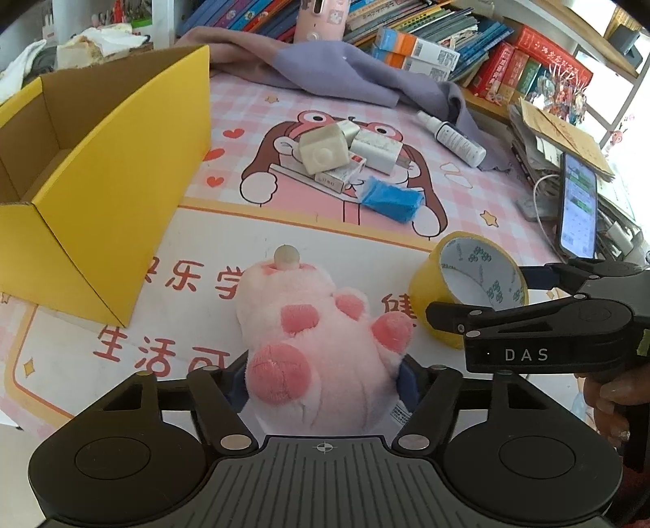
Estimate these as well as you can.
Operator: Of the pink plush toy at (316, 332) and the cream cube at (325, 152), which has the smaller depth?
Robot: the pink plush toy
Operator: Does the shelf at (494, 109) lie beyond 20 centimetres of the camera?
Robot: yes
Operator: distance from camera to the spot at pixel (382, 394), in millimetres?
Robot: 114 millimetres
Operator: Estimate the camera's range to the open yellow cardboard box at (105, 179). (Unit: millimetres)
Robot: 123 millimetres
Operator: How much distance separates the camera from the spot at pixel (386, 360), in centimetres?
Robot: 12.1 centimetres
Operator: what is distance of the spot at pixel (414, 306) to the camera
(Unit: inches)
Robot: 8.6 inches
